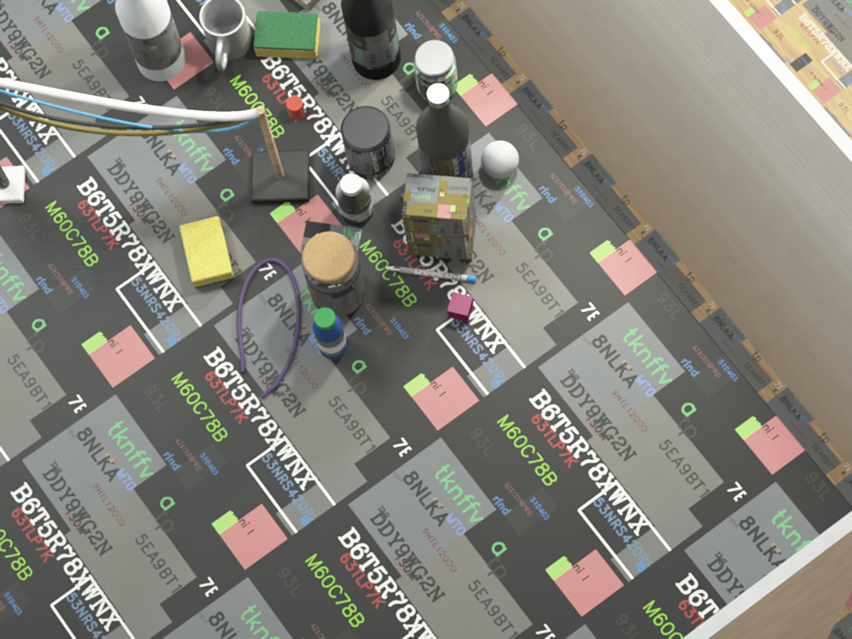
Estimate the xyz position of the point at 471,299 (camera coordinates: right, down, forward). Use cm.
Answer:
(6.6, -3.0, 346.2)

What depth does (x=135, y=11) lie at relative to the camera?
11.290ft

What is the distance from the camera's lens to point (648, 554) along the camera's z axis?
3353 millimetres

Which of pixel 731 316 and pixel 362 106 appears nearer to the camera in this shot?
pixel 362 106

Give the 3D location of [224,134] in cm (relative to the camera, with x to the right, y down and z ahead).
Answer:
(-31.0, -28.3, 360.5)

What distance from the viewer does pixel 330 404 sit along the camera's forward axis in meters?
3.454

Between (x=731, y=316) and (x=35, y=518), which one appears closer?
(x=35, y=518)

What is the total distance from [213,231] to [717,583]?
2.979ft

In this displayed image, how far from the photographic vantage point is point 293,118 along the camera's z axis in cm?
360.5

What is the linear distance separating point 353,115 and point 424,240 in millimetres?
214

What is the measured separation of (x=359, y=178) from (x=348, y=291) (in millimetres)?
172

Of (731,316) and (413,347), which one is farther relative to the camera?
(731,316)

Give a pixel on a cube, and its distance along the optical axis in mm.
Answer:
(460, 307), 3459 mm

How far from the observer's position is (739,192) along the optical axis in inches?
151.27

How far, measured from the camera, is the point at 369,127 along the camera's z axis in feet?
11.401

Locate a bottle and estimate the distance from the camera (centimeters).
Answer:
[354, 200], 346.5 centimeters

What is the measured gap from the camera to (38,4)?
3696 millimetres

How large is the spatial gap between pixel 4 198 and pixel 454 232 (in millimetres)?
704

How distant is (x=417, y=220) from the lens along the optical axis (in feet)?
11.101
